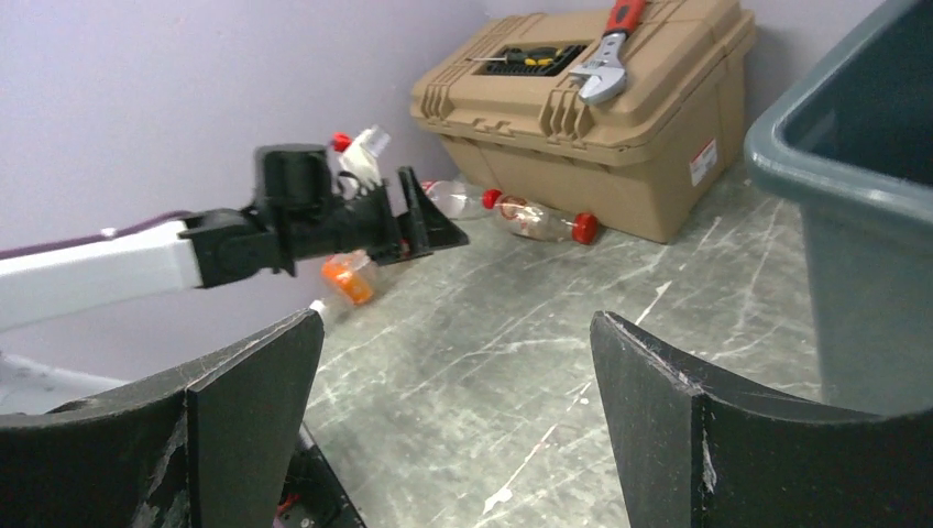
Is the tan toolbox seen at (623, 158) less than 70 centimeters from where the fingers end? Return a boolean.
true

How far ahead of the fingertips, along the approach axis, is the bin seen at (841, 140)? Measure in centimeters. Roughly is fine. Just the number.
7

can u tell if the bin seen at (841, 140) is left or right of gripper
right

